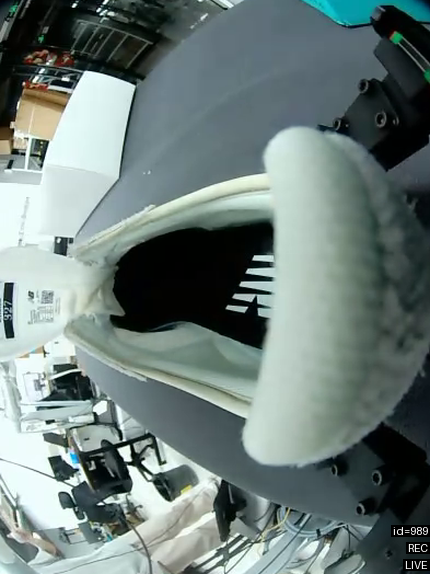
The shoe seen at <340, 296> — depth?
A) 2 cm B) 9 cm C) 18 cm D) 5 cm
D
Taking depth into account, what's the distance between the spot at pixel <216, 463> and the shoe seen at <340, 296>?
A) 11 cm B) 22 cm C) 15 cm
B
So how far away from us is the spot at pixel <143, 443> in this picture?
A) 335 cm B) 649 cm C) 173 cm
C
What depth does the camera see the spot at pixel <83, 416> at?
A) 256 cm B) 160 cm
B
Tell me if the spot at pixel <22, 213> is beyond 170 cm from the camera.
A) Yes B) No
A
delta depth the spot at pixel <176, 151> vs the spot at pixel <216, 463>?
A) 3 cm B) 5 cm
B
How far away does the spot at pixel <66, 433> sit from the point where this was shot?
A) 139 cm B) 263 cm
A
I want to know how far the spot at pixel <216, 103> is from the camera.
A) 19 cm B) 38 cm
A
